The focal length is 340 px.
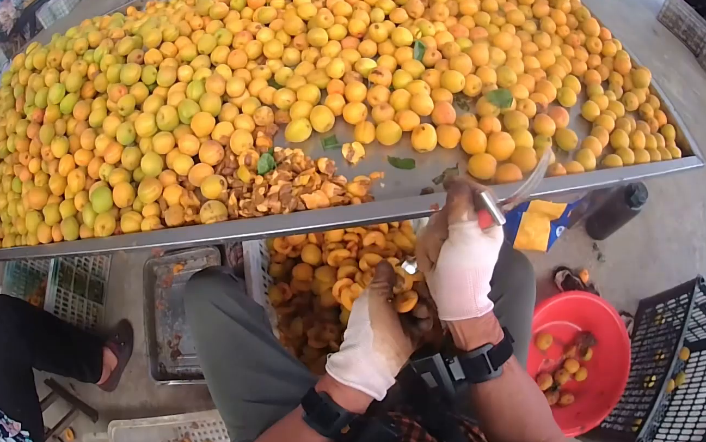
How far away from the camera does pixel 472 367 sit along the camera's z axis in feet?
0.93

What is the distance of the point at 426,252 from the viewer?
0.32 metres

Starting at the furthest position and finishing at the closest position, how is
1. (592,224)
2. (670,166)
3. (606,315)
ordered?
(592,224), (606,315), (670,166)

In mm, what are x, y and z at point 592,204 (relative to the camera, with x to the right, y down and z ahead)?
(708, -37, 803)

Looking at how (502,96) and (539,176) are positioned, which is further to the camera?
(502,96)

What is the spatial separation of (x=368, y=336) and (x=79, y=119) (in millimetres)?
698

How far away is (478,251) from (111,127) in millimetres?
633

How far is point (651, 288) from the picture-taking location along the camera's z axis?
2.565ft

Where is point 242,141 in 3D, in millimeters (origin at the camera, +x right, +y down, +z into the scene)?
(-190, -132, 538)

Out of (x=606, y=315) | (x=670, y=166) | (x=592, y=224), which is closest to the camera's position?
(x=670, y=166)

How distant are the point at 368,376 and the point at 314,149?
1.397 ft

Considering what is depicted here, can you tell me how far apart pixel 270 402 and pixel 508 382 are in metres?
0.30

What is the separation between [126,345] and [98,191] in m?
0.57

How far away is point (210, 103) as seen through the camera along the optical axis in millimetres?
545

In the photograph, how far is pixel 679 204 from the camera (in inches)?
34.90

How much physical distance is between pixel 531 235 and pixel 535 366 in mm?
374

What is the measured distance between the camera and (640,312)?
750 mm

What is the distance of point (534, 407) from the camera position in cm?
25.1

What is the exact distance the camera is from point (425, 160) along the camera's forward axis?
1.796 feet

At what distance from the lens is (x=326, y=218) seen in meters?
0.45

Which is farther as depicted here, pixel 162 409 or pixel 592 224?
pixel 592 224

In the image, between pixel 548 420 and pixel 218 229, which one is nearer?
pixel 548 420

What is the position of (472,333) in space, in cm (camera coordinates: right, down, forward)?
(10.9, 10.7, 28.5)
